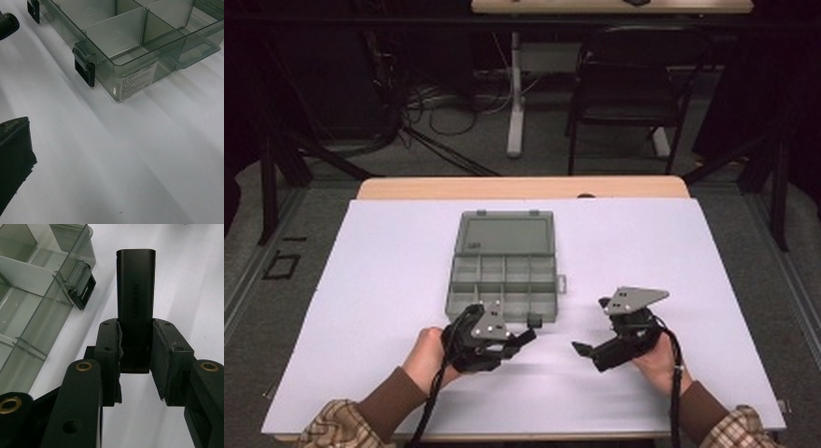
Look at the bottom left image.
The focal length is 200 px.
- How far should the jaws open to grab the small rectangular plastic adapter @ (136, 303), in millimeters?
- It's about 15 millimeters across.
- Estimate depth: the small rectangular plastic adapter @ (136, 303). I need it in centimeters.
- Depth: 8.9 centimeters.
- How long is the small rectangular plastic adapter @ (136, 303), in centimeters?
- About 5.5 centimeters, I think.
